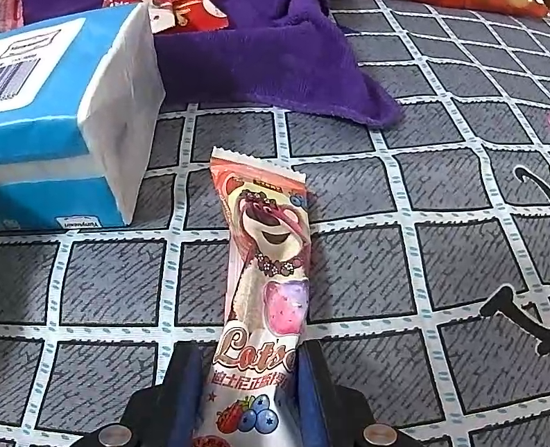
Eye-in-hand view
What's the depth of the point at (145, 138) in this frame? Round it. Reply in plain English.
Maybe 18 centimeters.
Can you tell how far the point at (111, 173) is from the camera? Round it. Reply in plain English.
That's 14 centimeters.
Need the farther of the point at (496, 59) and the point at (113, 298) from the camera. Reply in plain English.
The point at (496, 59) lies farther out.
Depth of the point at (346, 346) from the viewer? Round it. Reply in plain English.
The camera is 12 centimeters from the point at (346, 346).
distance from the point at (111, 173) to the point at (403, 346)? Round it. Reply in plain English.
About 11 centimeters, straight-line.
Is the point at (403, 346) more distant from the camera than 6 centimeters? Yes or no?
yes
Give me the direct distance from the point at (145, 138) to the point at (496, 59). Round it. Reply in plain English.
Close to 22 centimeters.
